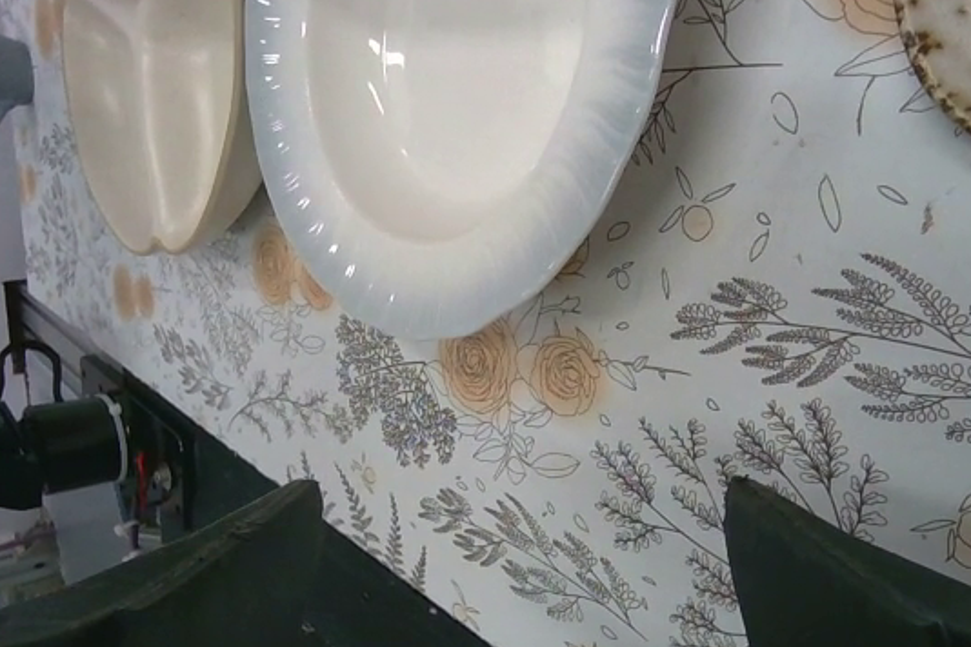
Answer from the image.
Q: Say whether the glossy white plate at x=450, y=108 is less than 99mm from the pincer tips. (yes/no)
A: No
